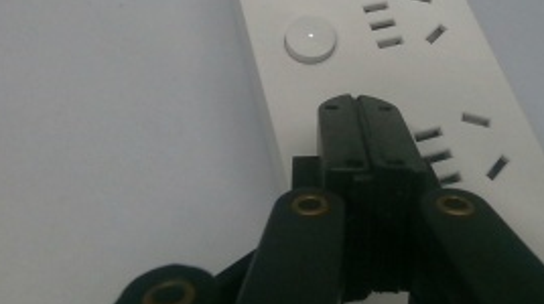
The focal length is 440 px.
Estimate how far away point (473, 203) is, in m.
0.07
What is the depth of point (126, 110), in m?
0.15
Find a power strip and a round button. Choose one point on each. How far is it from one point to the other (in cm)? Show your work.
Power strip: pixel (362, 27), depth: about 12.6 cm
Round button: pixel (311, 33), depth: about 12.3 cm
Difference across the image: about 1.5 cm
Depth difference = 12.6 - 12.3 = 0.3 cm
Straight-line distance = sqrt(difference across the image^2 + depth difference^2) = sqrt(1.5^2 + 0.3^2) = 1.5 cm
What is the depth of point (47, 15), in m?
0.16
